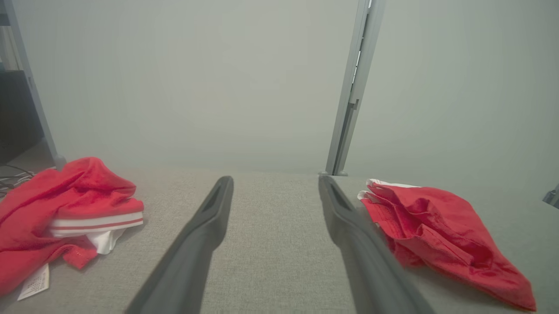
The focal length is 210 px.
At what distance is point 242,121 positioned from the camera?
691mm

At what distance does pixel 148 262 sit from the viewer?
0.756 ft

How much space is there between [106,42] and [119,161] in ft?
1.226

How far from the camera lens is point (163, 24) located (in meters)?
0.572

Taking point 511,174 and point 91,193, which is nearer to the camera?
point 91,193

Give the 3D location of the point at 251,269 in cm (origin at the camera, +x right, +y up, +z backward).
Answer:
(-3.0, -12.8, -23.4)

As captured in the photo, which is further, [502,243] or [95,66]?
[95,66]

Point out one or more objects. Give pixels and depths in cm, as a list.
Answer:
- folded garment [436, 227]: 22.8 cm
- crumpled garment [61, 218]: 21.3 cm

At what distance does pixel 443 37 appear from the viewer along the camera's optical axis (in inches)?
24.29

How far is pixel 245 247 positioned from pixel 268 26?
56.7cm

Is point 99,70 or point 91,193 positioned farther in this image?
point 99,70

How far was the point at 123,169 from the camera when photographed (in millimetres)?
435

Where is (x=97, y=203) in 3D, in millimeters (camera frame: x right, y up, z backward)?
(-206, -59, -237)

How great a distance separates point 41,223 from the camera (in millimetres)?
201

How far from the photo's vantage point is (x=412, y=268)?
0.811 feet

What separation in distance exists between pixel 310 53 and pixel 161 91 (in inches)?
17.95

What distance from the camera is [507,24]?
1.968 feet

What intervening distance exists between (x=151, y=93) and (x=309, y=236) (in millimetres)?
625
